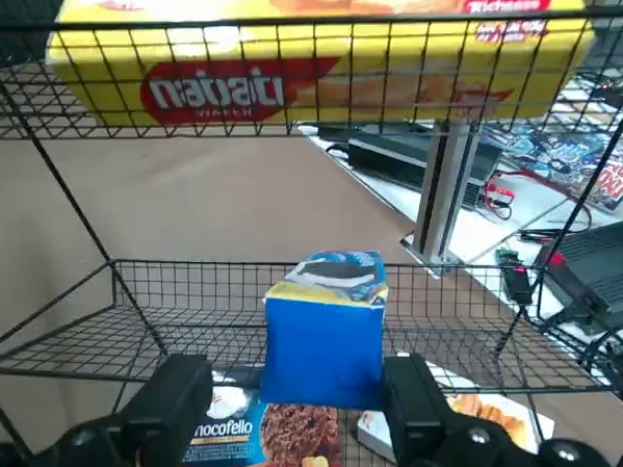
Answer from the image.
The spot at (523, 161) appears at a camera distance of 28.6in.
As the crow flies, the spot at (417, 388) to the spot at (522, 109) is 4.7in.
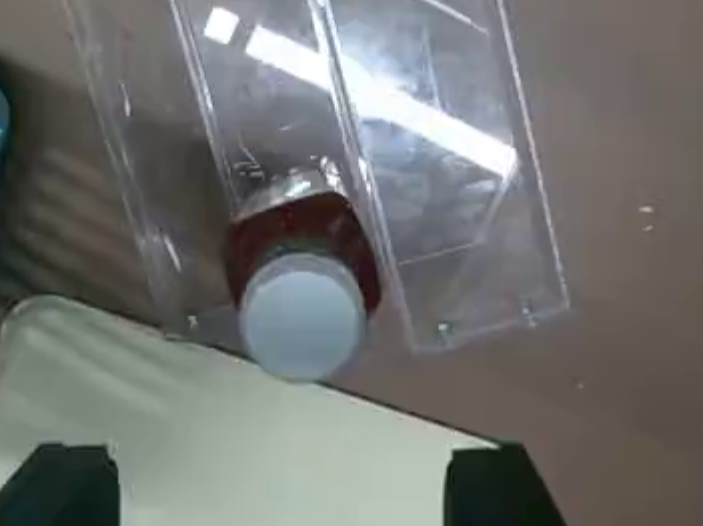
The spot at (425, 13) appears at a camera distance of 19.6in.
As the crow flies, the spot at (121, 17) to the spot at (591, 339) is 15.2in.
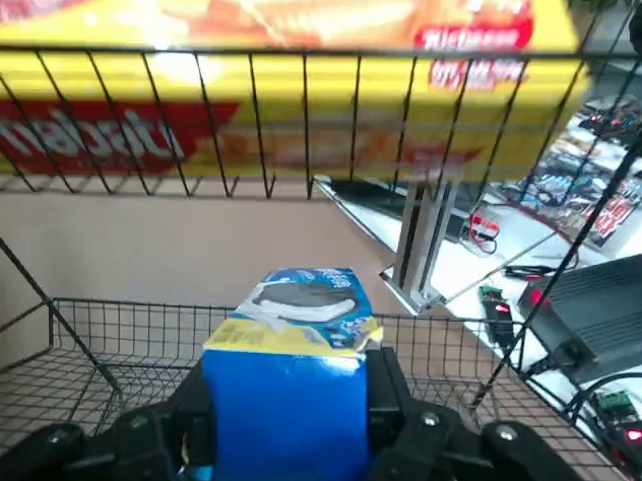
The spot at (477, 169) appears at a camera distance of 4.7in.
As the crow flies, the spot at (477, 169) to the spot at (251, 38) is 3.0in.
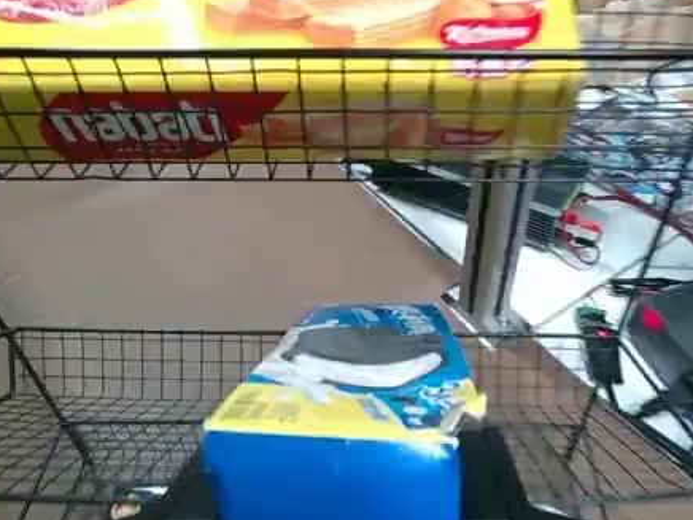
The spot at (170, 46) appears at a camera distance of 7.5in.
As the crow flies, the spot at (353, 83) to the spot at (294, 473) is 4.5in.
